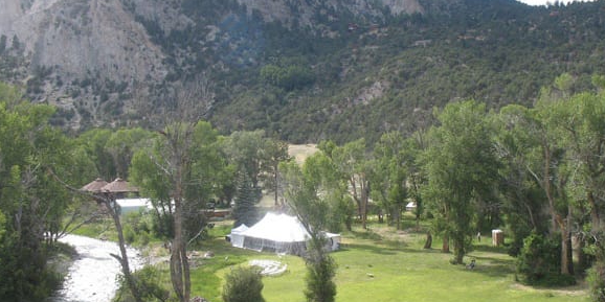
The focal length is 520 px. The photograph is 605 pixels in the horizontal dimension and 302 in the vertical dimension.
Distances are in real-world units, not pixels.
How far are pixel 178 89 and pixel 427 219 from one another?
3697 cm

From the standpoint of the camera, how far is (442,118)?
35061 mm

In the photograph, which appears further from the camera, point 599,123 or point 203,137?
point 203,137

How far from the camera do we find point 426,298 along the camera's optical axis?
24445mm

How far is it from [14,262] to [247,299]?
10.6 meters

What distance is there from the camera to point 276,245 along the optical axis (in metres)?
41.2

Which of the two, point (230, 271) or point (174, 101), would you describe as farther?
point (230, 271)

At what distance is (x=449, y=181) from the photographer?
109ft

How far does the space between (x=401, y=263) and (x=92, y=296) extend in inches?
735

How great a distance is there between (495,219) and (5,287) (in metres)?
35.5

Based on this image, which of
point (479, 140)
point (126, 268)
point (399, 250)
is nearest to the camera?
point (126, 268)

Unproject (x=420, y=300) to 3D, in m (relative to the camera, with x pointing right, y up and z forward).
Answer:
(5.54, -7.04, 24.13)

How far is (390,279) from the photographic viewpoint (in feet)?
95.1

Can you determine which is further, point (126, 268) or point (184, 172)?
point (184, 172)

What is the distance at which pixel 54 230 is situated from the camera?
36267 mm

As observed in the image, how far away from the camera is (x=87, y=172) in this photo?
155 feet

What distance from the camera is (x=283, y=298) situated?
2669cm

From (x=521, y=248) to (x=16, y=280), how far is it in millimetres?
24595

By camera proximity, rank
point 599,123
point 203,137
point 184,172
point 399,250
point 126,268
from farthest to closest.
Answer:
point 203,137
point 399,250
point 599,123
point 184,172
point 126,268

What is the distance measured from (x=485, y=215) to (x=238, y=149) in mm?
38228

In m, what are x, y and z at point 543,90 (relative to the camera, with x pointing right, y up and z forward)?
(16.03, 4.04, 33.53)

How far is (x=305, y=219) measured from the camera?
21329mm

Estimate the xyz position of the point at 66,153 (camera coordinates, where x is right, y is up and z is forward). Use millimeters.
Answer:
(-14791, -142, 34419)
